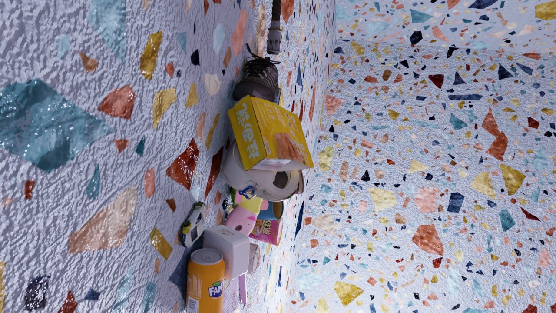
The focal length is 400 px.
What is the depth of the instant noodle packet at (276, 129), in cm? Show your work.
Edge pixels: (228, 110), (313, 166)
Actual span across the line of sight ≈ 24.8 cm
Span in pixels = √((313 − 228)² + (166 − 110)²) = 102 px
Depth = focal length × actual span / span in pixels = 400 × 24.8 / 102 = 97.3 cm
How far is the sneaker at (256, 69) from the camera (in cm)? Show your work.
Edge pixels: (246, 43), (246, 95)
Actual span across the line of sight ≈ 13.5 cm
Span in pixels = 95 − 43 = 52 px
Depth = focal length × actual span / span in pixels = 400 × 13.5 / 52 = 103.8 cm
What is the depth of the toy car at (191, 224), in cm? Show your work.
Edge pixels: (206, 206), (182, 245)
Actual span across the line of sight ≈ 9.4 cm
Span in pixels = √((206 − 182)² + (245 − 206)²) = 46 px
Depth = focal length × actual span / span in pixels = 400 × 9.4 / 46 = 81.7 cm
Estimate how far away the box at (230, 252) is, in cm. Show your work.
Edge pixels: (226, 226), (226, 279)
Actual span across the line of sight ≈ 12.0 cm
Span in pixels = 279 − 226 = 53 px
Depth = focal length × actual span / span in pixels = 400 × 12.0 / 53 = 90.6 cm
